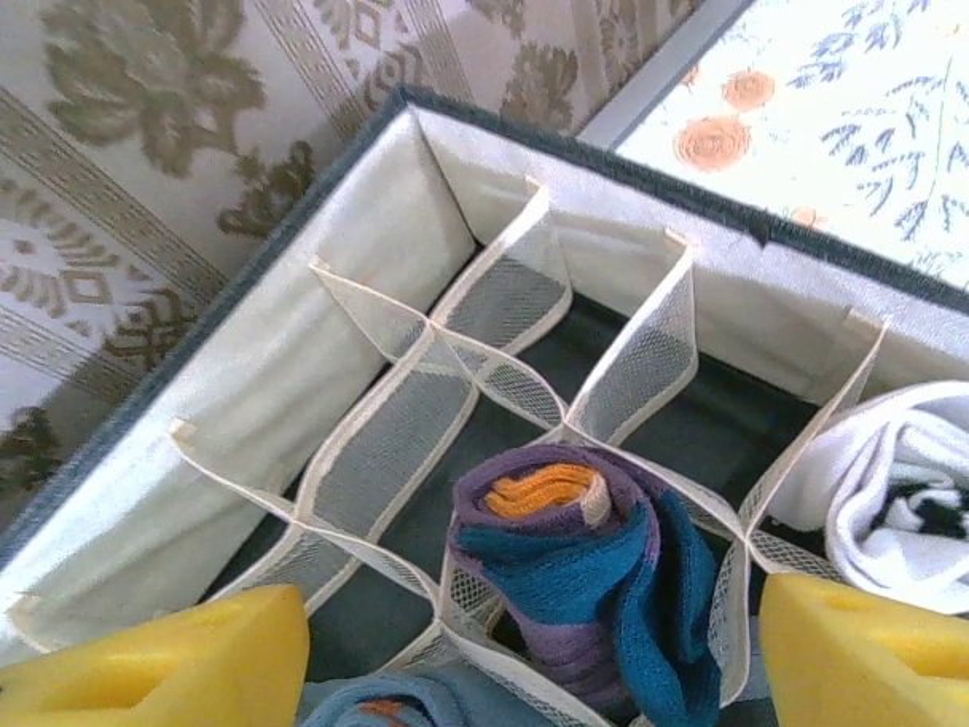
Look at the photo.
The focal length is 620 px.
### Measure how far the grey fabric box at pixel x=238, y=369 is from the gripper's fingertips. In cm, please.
My estimate: 17.6 centimetres.

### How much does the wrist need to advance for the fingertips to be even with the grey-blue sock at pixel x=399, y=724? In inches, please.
1.6 inches more.

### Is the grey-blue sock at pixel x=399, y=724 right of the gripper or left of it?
It's left for the grey-blue sock at pixel x=399, y=724.

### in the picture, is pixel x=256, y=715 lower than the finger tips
Yes.

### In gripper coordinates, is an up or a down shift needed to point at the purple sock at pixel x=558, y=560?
Move the gripper down.

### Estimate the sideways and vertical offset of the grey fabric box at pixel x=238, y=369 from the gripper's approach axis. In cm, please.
Shift 10.5 centimetres left and 2.3 centimetres down.

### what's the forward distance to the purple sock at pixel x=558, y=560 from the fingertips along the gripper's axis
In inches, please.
That'd be 2.1 inches.

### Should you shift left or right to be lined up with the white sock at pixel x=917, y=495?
From what I can see, right.

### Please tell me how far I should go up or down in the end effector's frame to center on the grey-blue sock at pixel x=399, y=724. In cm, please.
Move 8.4 centimetres down.

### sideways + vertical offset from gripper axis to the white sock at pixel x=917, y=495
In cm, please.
Move 10.6 centimetres right and 2.7 centimetres down.

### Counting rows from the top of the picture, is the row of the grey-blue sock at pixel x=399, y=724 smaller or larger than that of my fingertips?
The row number is larger for the grey-blue sock at pixel x=399, y=724.

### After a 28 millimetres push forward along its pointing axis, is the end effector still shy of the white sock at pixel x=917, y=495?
yes

